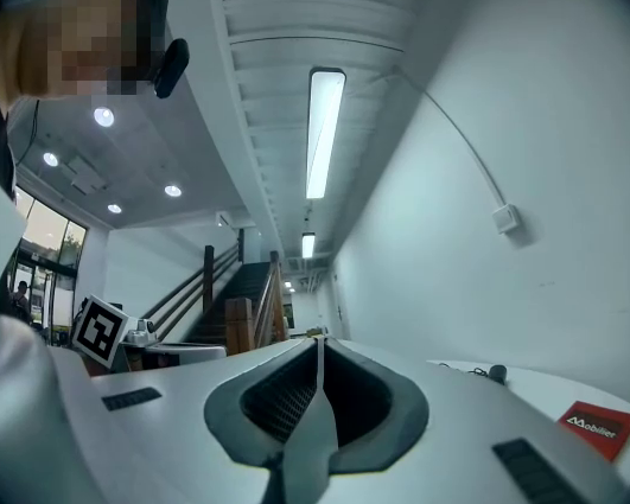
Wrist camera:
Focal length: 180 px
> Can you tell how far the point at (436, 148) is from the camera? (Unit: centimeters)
79.0 centimeters
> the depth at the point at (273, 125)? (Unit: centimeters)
128.7 centimeters
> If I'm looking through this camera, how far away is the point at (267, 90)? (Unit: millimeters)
1007 millimeters
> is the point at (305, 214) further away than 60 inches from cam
Yep
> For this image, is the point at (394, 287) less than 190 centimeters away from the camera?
Yep
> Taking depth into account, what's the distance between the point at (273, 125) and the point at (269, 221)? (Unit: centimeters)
127.8 centimeters
